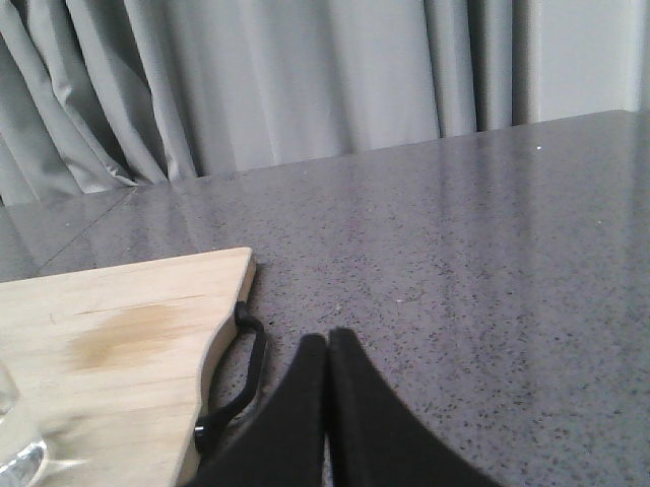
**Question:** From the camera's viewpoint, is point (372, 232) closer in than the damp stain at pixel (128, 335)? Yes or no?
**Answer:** No

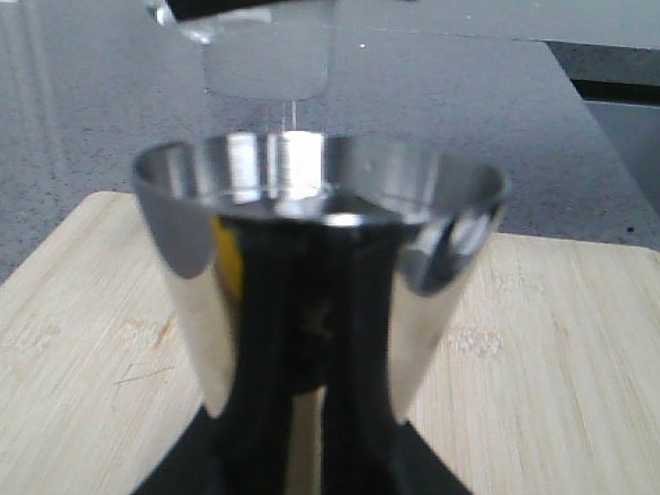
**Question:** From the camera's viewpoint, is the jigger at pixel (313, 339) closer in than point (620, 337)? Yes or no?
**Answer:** Yes

